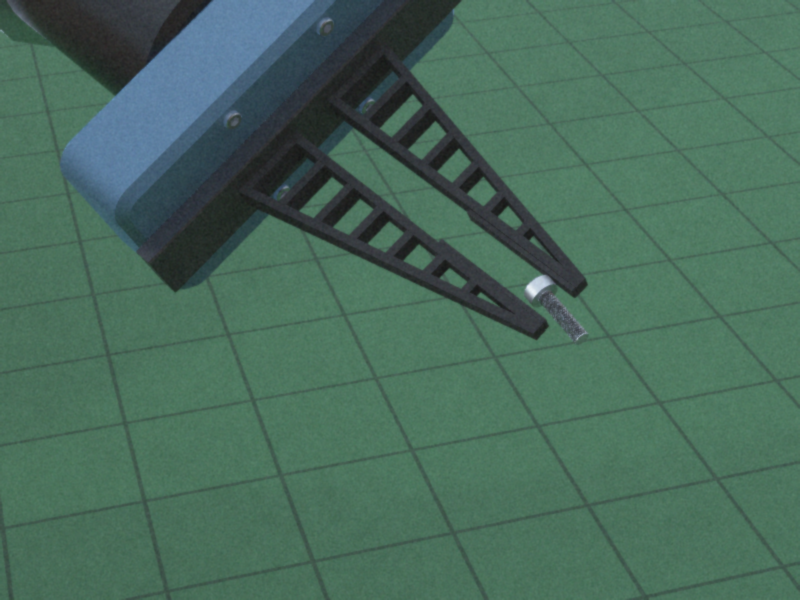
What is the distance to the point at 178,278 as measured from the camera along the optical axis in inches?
16.38

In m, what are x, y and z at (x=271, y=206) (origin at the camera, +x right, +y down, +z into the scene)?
(-0.033, -0.024, 0.408)

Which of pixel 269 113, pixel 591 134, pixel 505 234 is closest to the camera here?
pixel 505 234

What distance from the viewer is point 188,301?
70.8 centimetres

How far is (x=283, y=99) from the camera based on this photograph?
414mm

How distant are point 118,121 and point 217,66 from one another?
0.029 meters

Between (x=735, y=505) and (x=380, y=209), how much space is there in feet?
0.790

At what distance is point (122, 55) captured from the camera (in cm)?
42.3

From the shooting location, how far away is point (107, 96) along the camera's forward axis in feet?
2.952

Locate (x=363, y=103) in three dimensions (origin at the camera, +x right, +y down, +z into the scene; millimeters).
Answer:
(-10, -54, 439)

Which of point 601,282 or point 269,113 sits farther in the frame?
point 601,282

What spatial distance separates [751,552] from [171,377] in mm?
245

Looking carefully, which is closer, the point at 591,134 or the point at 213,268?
the point at 213,268

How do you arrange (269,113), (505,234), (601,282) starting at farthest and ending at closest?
1. (601,282)
2. (269,113)
3. (505,234)

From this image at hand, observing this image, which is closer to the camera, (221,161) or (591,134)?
(221,161)

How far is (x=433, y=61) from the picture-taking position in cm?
93.4

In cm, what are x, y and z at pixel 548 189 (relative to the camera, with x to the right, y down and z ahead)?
(7.4, -5.5, 79.4)

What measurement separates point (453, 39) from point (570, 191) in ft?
0.677

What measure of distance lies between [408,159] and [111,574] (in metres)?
0.224

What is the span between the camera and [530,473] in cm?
59.8

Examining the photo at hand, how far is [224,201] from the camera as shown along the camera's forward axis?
41.1 cm

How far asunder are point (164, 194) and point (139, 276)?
33.2 centimetres

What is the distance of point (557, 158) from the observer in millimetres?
823
